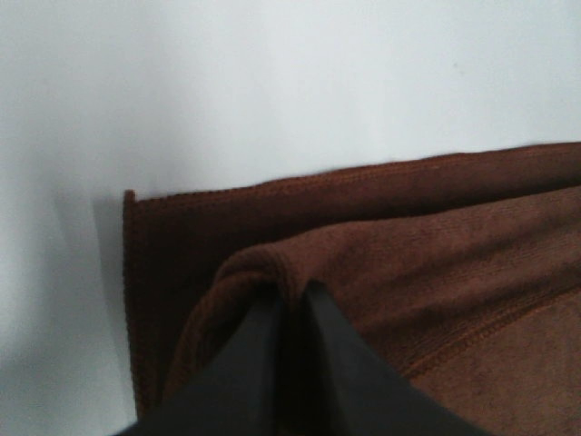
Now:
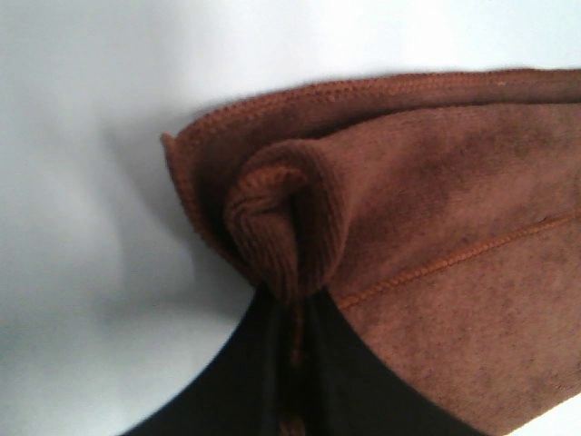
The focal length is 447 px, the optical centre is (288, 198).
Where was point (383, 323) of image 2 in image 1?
hidden
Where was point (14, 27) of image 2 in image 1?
[82, 155]
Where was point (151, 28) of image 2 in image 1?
[180, 149]
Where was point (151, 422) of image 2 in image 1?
on the gripper
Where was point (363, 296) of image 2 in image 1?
hidden
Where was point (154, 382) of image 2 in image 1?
out of view
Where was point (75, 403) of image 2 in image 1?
out of view
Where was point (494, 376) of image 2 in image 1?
out of view
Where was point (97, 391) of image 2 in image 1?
out of view
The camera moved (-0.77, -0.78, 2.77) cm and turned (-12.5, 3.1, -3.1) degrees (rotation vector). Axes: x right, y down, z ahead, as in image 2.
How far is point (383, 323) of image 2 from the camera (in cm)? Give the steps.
Same point in image 1: hidden, so can't triangulate
Depth ≈ 14.8 cm
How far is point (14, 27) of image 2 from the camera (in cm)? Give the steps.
Same point in image 1: (82, 155)
Lens distortion: small
Without the rotation = (82, 155) rotated by (12.5, -3.1, 3.1) degrees = (46, 37)
Shift in x = 46 − 14 = 32 px
Pixels from centre = 46 − 288 = -242 px
Depth = (focal length × move right − pixels from centre × move ahead) ÷ shift = (447 × (-0.77) − (-242) × 2.77) ÷ 32 = (-344.19 − (-670.34)) ÷ 32 = 326.15 ÷ 32 = 10.2 cm
